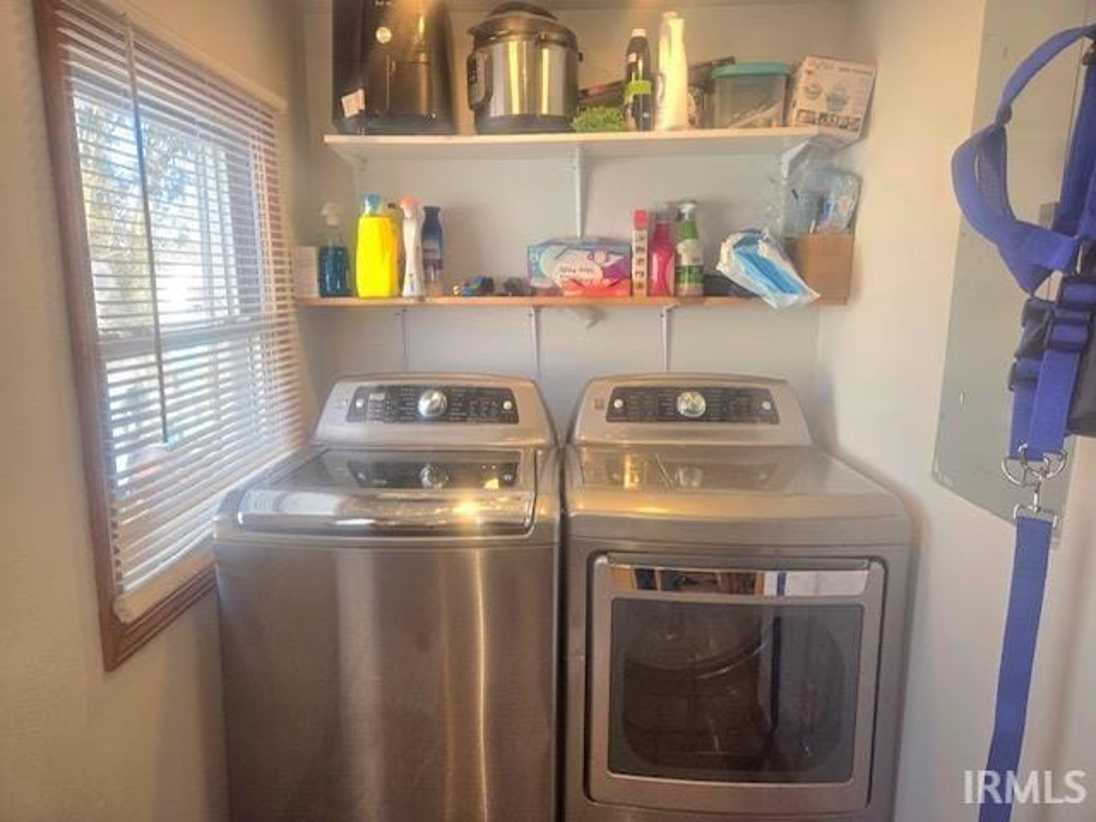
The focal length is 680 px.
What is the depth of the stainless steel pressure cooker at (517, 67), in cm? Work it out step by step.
Edge pixels: (523, 2), (523, 133)
Actual span ~ 31.3 cm
Span in the image = 133 - 2 = 131 px
Depth = focal length * actual span / span in the image = 680 * 31.3 / 131 = 162.5 cm
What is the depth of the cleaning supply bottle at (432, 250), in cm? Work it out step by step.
Edge pixels: (432, 205), (434, 295)
Actual span ~ 24.7 cm
Span in the image = sqrt((434 - 432)**2 + (295 - 205)**2) = 90 px
Depth = focal length * actual span / span in the image = 680 * 24.7 / 90 = 186.6 cm
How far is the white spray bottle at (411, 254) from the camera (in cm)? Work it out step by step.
Edge pixels: (410, 196), (413, 298)
Actual span ~ 27.0 cm
Span in the image = sqrt((413 - 410)**2 + (298 - 196)**2) = 102 px
Depth = focal length * actual span / span in the image = 680 * 27.0 / 102 = 180.0 cm
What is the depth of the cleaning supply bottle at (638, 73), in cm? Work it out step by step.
Edge pixels: (638, 28), (638, 131)
Actual span ~ 25.2 cm
Span in the image = 131 - 28 = 103 px
Depth = focal length * actual span / span in the image = 680 * 25.2 / 103 = 166.4 cm
